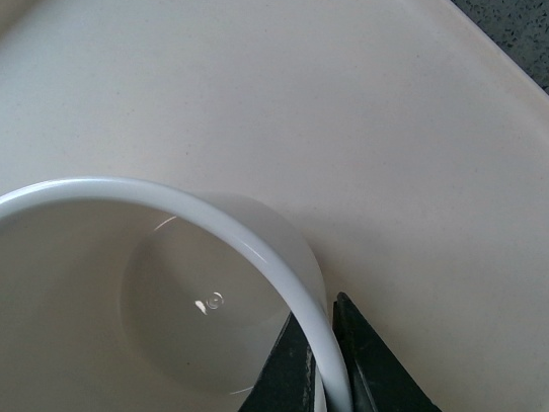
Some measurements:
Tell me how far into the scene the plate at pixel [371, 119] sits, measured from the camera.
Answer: 17.8 cm
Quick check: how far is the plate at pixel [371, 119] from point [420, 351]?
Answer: 10.4 cm
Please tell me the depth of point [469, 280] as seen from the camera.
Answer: 17.3 cm
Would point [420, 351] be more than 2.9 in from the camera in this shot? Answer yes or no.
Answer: yes
